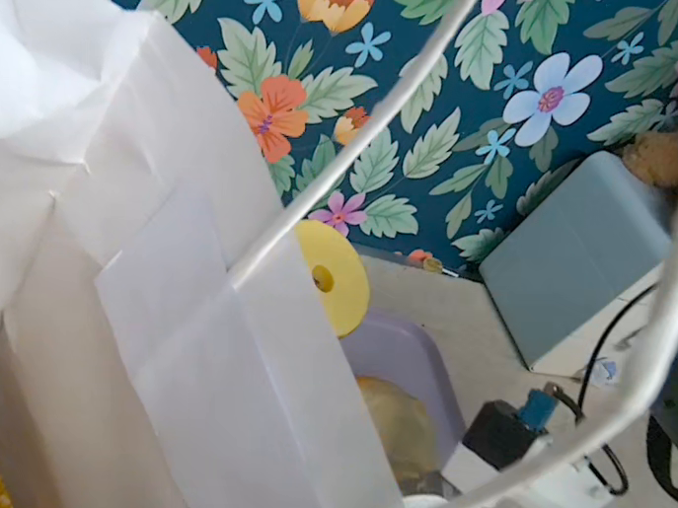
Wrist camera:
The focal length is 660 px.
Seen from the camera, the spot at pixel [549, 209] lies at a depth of 71.2 centimetres.
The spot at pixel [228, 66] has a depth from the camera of 52.4 centimetres.
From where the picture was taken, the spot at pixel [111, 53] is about 16.8 centimetres away.
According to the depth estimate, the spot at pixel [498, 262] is 74.7 centimetres from the camera.
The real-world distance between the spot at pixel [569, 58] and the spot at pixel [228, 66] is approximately 29.6 centimetres.
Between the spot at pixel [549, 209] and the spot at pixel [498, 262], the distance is 7.1 centimetres.
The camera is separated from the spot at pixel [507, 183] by 71.3 centimetres.
